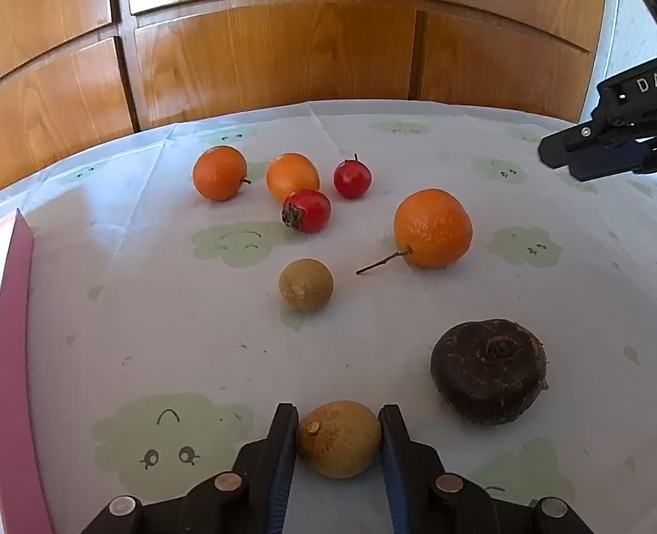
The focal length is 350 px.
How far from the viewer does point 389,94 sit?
0.467 m

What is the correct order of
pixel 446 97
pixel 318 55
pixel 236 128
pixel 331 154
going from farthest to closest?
1. pixel 446 97
2. pixel 318 55
3. pixel 236 128
4. pixel 331 154

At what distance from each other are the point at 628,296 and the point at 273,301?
23.1 cm

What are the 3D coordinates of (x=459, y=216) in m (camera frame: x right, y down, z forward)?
(0.065, -0.027, 0.169)

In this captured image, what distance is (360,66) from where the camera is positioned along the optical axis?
43.1cm

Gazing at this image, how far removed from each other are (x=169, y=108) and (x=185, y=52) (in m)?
0.080

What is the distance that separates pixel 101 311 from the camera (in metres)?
0.160

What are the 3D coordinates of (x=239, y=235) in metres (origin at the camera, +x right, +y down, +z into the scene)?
(-0.053, -0.020, 0.209)

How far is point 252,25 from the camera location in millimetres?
363

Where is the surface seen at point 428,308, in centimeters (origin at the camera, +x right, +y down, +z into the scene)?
(4.8, 1.9, 16.4)

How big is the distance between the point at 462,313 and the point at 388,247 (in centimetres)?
5.9

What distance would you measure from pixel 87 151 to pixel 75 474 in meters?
0.420

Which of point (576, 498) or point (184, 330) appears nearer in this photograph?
point (576, 498)

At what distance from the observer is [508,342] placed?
0.386ft

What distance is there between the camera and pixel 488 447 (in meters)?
0.108

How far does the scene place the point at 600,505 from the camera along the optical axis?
8.2 cm

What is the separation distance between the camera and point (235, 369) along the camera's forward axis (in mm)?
137

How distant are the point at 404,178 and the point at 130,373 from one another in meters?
0.232

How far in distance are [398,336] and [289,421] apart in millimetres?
70

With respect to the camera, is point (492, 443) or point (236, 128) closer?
point (492, 443)

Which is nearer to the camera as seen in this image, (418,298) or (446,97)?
(418,298)

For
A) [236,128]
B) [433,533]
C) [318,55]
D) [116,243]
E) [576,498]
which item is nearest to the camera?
[433,533]

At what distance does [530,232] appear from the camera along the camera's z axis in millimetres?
222
